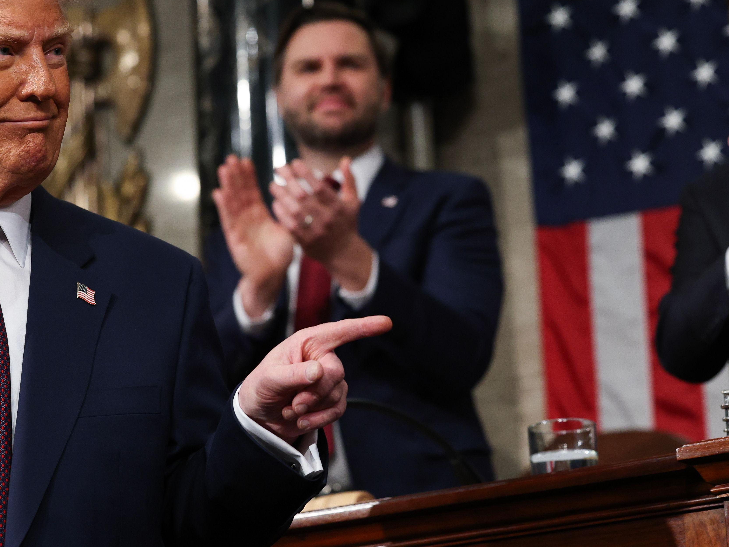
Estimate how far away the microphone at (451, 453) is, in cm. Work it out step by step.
Edge pixels: (356, 398), (481, 483)
Physical size across the line of sight ≈ 30.5 cm
Size in the image = √((481 - 356)² + (483 - 398)²) = 151 px
Focal length ≈ 2710 px
Depth = focal length × physical size / size in the image = 2710 × 30.5 / 151 = 547.4 cm
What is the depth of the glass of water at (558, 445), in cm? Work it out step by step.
Edge pixels: (528, 445), (596, 445)
Physical size across the line of sight ≈ 12.4 cm
Size in the image = 596 - 528 = 68 px
Depth = focal length × physical size / size in the image = 2710 × 12.4 / 68 = 494.2 cm
